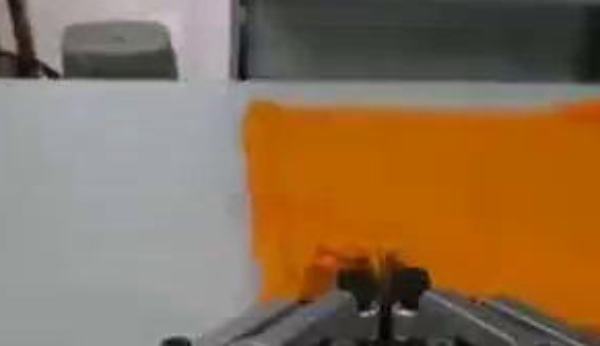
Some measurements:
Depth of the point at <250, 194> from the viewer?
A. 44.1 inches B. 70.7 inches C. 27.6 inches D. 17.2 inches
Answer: D
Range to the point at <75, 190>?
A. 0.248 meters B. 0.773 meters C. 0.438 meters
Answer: C
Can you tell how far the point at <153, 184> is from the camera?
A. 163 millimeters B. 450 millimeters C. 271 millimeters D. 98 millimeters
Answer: B
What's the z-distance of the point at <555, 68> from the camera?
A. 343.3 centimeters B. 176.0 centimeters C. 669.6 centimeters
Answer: B
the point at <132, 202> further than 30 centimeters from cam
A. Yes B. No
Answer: A
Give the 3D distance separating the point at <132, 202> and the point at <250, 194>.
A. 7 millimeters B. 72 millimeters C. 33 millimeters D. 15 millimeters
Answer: B
